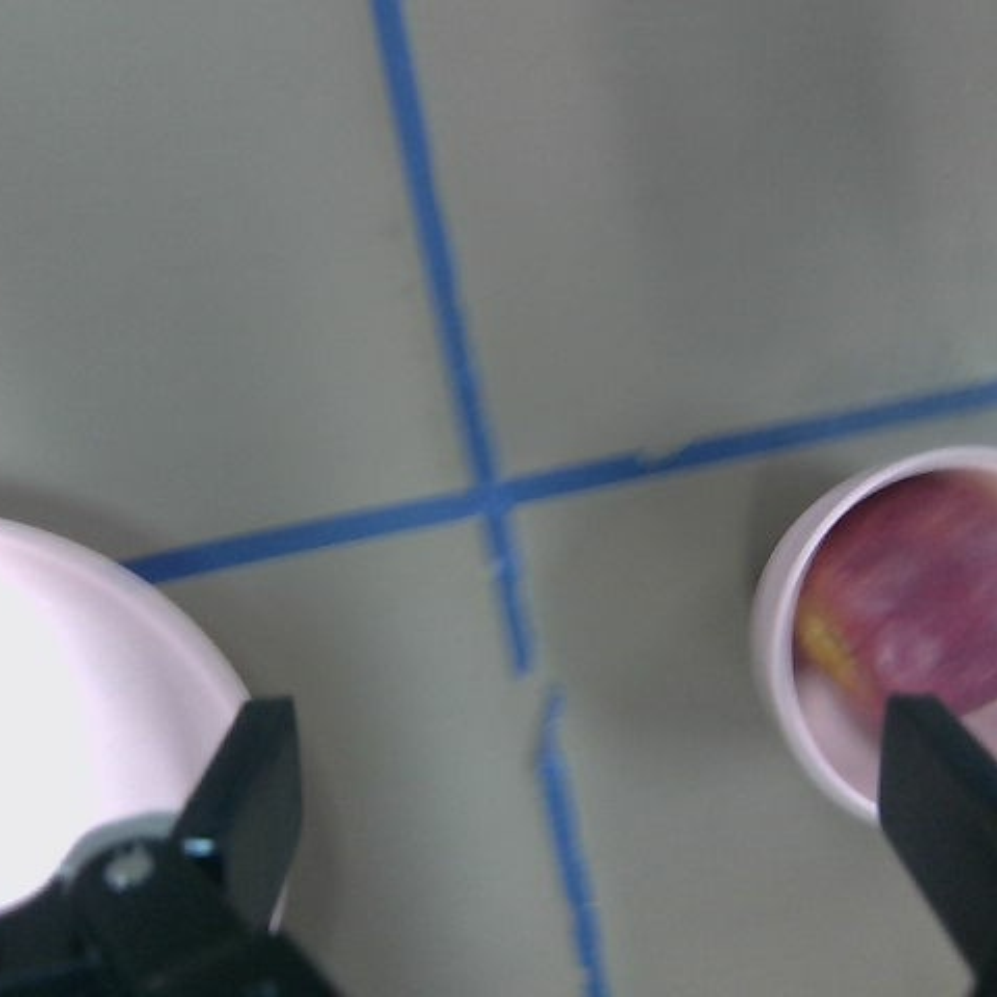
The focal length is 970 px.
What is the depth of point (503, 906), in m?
0.334
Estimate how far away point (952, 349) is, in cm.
34.4
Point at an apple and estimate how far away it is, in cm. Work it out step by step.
Location: (927, 597)
Endpoints: (857, 504), (975, 707)
Size in the image = √((975 − 857)² + (707 − 504)²) = 235 px
True size ≈ 6.9 cm
Distance = focal length × true size / size in the image = 970 × 6.9 / 235 = 28.5 cm
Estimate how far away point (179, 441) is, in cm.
30.0
